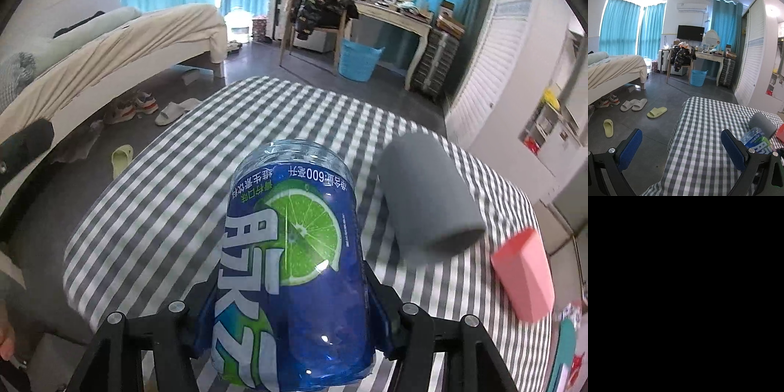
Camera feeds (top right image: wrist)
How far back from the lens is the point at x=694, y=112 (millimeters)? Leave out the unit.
337
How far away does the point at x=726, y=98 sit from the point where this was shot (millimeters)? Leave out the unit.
1796
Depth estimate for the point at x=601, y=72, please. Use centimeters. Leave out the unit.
71.7
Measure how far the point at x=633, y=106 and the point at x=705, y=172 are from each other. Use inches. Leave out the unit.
46.2
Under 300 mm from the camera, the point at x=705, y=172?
yes
